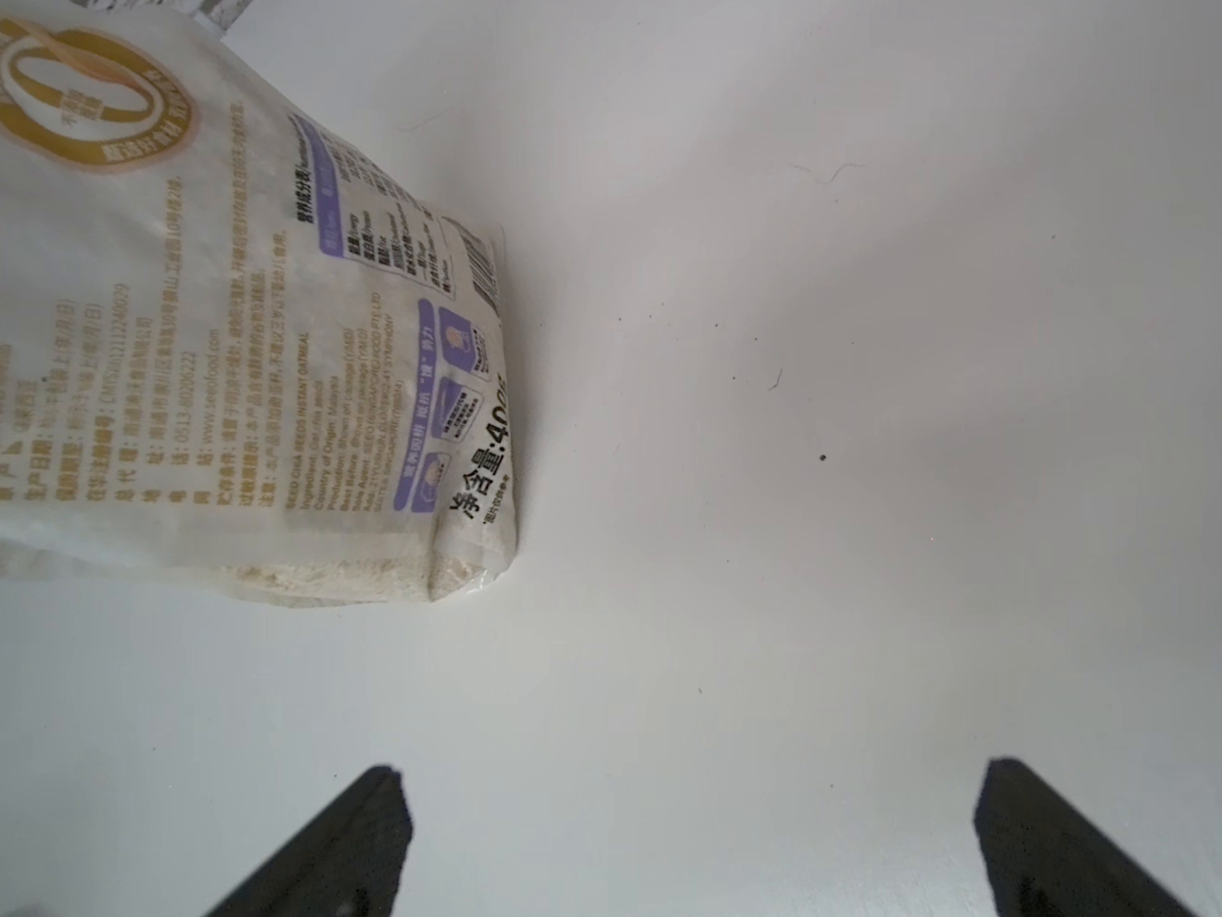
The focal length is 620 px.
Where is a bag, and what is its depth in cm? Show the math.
Position in the image: (174, 336)
Endpoints: (178, 14), (178, 579)
Apparent size = 579 - 14 = 565 px
Actual size ≈ 15.0 cm
Depth = focal length × actual size / apparent size = 620 × 15.0 / 565 = 16.5 cm
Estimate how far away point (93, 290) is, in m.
0.150
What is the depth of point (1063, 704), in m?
0.165
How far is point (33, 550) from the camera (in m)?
0.151
